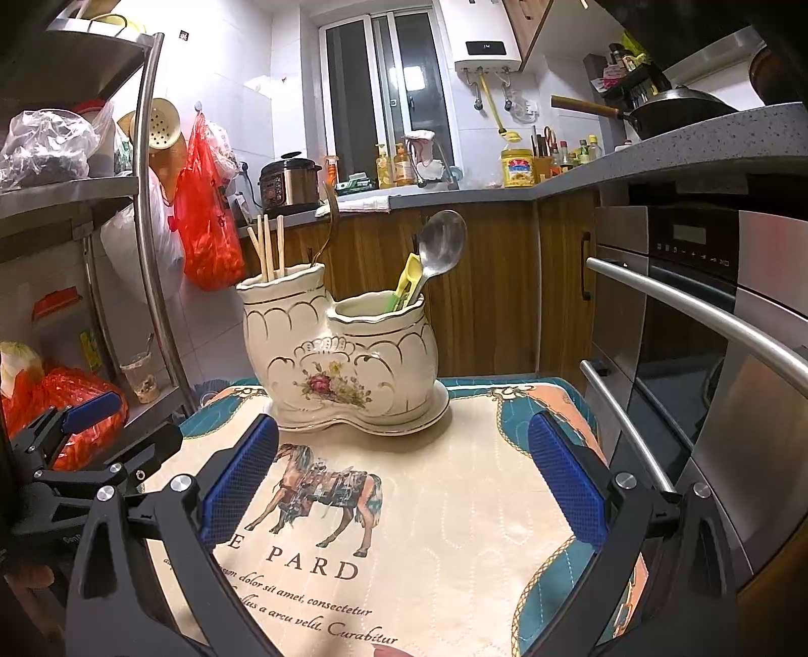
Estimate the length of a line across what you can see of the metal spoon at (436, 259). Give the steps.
Actual size ≈ 3.0 cm
Opposite edges: (419, 256), (457, 263)
Size in the image = √((457 − 419)² + (263 − 256)²) = 39 px
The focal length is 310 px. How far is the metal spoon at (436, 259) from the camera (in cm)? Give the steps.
Distance = focal length × actual size ÷ size in the image = 310 × 3.0 ÷ 39 = 23.8 cm
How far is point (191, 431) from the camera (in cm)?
28.5
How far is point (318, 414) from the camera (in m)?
0.27
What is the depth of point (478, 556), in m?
0.14
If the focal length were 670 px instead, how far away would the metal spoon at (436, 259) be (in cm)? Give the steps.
Distance = focal length × actual size ÷ size in the image = 670 × 3.0 ÷ 39 = 51.5 cm
